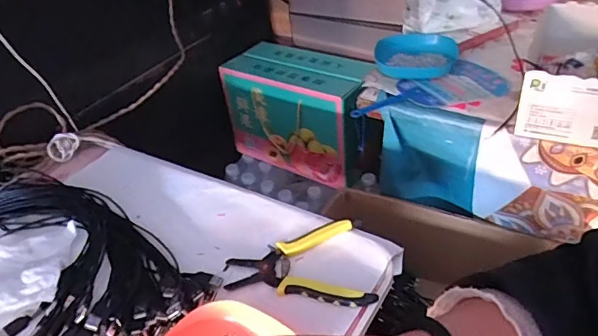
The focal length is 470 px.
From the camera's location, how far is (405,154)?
0.778m

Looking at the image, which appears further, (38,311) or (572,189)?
(572,189)

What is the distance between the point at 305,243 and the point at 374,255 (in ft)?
0.263

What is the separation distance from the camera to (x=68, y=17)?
81.0 centimetres

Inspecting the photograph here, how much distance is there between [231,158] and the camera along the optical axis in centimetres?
116.0

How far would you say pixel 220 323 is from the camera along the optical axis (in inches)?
18.27

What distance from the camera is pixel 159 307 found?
46.3 cm

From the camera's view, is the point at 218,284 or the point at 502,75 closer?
the point at 218,284

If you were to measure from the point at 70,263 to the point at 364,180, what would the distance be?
2.209 feet

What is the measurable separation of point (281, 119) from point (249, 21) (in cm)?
24.3

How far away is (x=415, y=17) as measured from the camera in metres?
0.859

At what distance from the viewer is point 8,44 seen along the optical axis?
0.650 metres

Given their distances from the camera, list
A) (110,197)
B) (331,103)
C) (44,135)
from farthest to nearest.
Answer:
(331,103)
(44,135)
(110,197)

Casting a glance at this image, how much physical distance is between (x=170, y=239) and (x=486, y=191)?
1.568 ft

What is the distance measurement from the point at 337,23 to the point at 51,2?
21.14 inches

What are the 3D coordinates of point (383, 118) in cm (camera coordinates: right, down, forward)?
(13.4, -7.9, 74.7)

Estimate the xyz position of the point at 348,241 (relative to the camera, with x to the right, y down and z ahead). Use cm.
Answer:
(5.7, 8.5, 54.1)

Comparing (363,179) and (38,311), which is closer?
(38,311)

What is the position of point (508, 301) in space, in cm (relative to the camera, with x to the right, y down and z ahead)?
(13.2, 8.4, 29.6)

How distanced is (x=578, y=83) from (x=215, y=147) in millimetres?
786

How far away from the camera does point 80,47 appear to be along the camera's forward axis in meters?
0.835

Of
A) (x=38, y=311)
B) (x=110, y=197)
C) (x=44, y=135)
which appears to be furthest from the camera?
(x=44, y=135)

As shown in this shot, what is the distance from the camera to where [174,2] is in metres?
0.897
